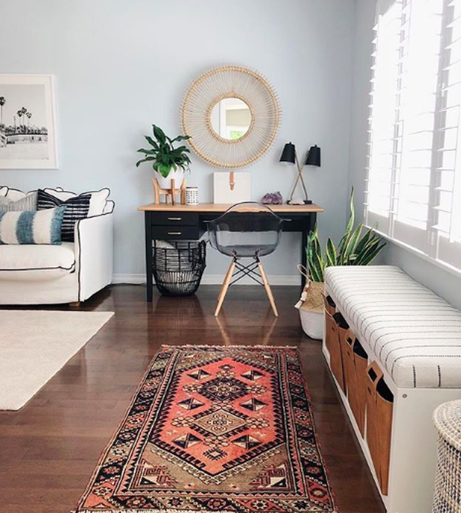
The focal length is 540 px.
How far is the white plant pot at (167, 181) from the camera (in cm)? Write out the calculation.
Edge pixels: (154, 176), (185, 176)
Physical size: about 25.4 cm
Apparent size = 185 - 154 = 31 px
Distance from the camera = focal length * physical size / apparent size = 540 * 25.4 / 31 = 442.5 cm
